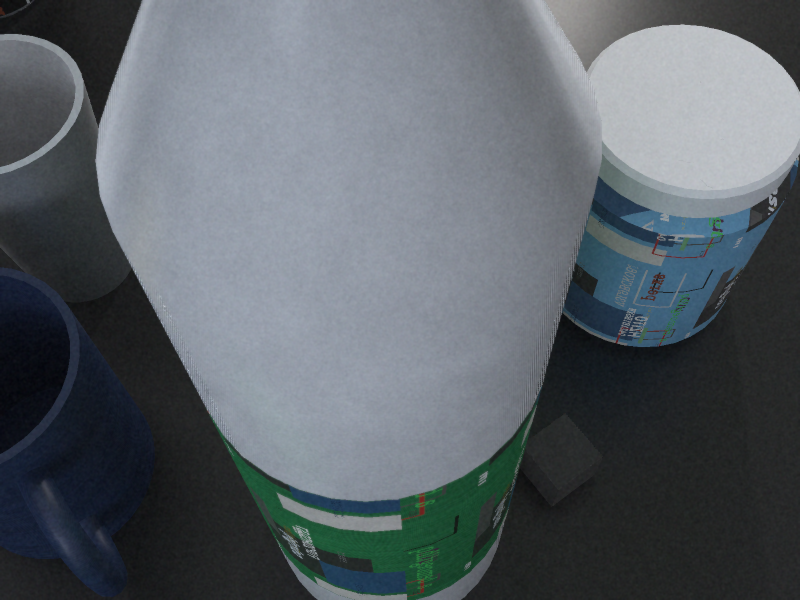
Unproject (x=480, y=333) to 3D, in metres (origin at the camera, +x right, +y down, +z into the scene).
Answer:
(0.013, 0.005, 0.151)

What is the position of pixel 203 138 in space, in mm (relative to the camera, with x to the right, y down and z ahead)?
(-27, -22, 131)

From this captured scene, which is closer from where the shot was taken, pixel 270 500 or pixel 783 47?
pixel 270 500

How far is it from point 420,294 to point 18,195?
9.44 inches

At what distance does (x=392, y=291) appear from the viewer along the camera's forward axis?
0.139 m

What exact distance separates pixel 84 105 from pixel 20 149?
71 millimetres

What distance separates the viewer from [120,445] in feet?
1.113

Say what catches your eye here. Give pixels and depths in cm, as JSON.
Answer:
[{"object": "block", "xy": [559, 459], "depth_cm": 35.4}, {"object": "cup", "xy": [54, 178], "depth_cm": 33.6}]

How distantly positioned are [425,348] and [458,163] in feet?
0.102

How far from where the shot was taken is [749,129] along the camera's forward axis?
1.036 feet

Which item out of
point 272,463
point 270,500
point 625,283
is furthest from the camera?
point 625,283

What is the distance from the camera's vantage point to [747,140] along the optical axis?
314mm

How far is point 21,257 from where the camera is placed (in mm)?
377

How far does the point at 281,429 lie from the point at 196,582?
0.203 metres

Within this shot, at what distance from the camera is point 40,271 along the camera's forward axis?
38.8 centimetres

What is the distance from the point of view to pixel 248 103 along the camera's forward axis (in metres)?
0.124

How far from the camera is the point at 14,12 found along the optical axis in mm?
496

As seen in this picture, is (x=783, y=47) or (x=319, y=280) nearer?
(x=319, y=280)
